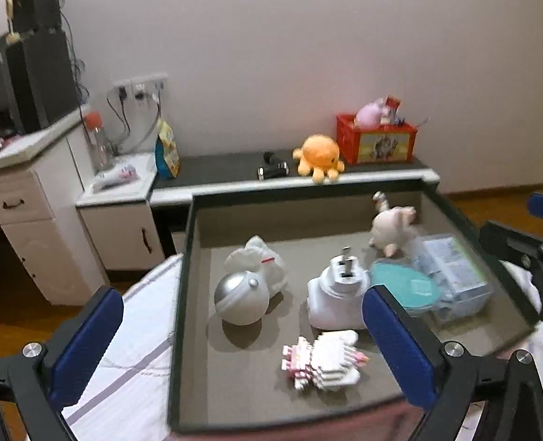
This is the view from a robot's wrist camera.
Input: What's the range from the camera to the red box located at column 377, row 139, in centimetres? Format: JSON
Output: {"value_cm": 110.6}
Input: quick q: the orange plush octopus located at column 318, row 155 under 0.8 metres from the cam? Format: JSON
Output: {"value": false}
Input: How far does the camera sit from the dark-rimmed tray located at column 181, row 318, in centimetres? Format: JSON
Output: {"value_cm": 18.2}
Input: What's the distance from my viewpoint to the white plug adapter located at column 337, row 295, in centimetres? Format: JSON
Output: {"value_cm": 20.2}
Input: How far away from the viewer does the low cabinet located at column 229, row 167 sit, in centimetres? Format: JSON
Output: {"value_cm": 114.4}
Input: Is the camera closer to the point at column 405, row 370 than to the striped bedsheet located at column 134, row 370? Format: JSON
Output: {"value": true}
